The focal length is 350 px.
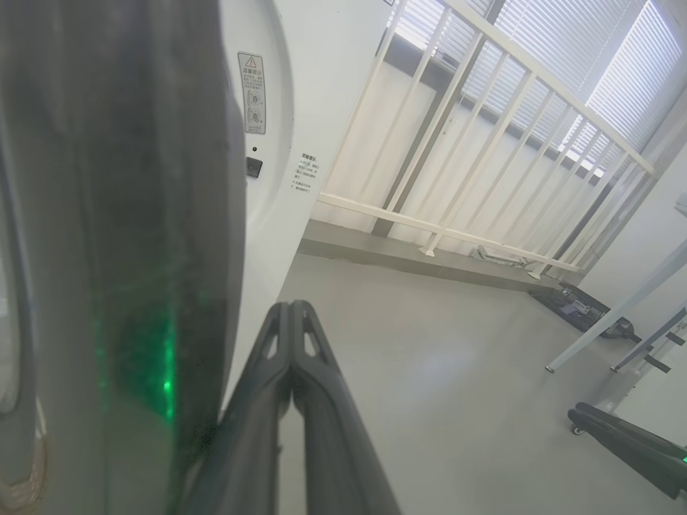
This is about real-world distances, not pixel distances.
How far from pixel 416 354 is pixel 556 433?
366mm

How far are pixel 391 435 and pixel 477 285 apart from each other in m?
1.025

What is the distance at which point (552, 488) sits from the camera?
2.465 ft

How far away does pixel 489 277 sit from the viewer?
5.298 feet

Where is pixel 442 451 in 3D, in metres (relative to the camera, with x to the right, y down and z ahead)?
(0.190, 0.378, 0.715)

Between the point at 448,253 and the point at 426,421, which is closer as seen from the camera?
the point at 426,421

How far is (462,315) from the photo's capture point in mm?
1268

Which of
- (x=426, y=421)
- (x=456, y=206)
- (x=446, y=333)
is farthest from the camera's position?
(x=456, y=206)

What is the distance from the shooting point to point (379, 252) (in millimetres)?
1424

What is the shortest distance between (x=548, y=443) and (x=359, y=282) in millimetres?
618

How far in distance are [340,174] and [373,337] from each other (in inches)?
25.47

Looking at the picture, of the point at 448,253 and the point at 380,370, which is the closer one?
the point at 380,370

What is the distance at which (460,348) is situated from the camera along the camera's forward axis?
1.076m

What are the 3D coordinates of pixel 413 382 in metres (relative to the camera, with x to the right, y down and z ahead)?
(0.163, 0.295, 0.860)

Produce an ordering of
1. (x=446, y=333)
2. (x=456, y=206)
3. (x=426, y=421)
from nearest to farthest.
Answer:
1. (x=426, y=421)
2. (x=446, y=333)
3. (x=456, y=206)

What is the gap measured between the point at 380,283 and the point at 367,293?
0.336ft

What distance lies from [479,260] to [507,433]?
996 mm

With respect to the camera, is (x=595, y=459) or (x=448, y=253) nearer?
(x=595, y=459)

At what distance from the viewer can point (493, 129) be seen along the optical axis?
144.2cm

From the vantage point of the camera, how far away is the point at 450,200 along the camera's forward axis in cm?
154.9

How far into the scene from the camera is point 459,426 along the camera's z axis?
2.615 ft

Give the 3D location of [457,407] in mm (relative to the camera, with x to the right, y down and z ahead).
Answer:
(258, 344, 848)

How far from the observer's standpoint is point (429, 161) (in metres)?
1.413
